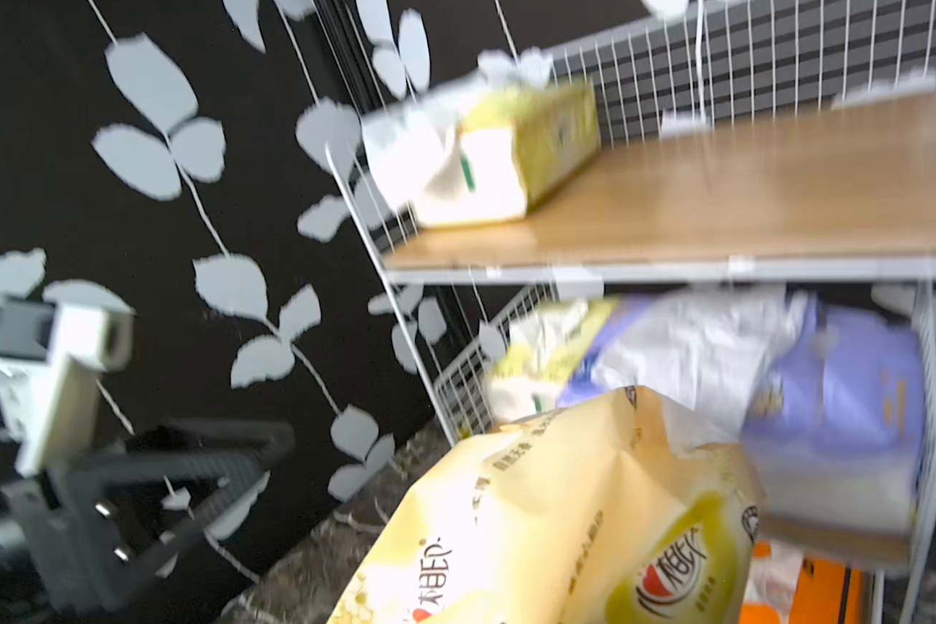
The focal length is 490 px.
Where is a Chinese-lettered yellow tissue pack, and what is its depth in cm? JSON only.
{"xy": [511, 559], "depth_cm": 10.1}
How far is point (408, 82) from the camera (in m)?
0.697
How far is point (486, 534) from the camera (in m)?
0.109
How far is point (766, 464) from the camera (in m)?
0.255
